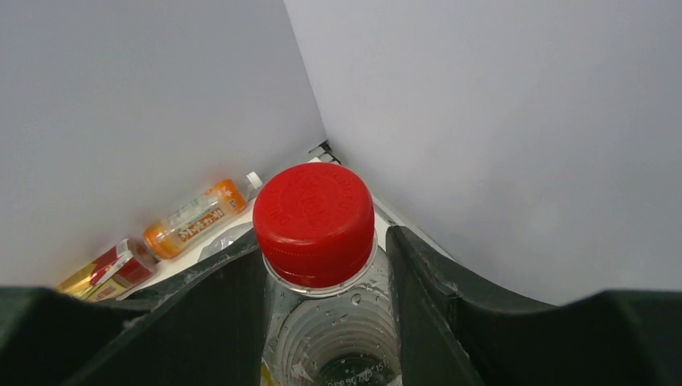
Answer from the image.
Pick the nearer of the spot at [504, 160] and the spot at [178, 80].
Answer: spot at [504, 160]
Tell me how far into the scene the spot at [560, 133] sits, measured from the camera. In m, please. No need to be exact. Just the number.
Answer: 0.29
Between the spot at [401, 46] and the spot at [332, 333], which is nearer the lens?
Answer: spot at [332, 333]
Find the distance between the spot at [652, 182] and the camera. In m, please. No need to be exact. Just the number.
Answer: 0.25
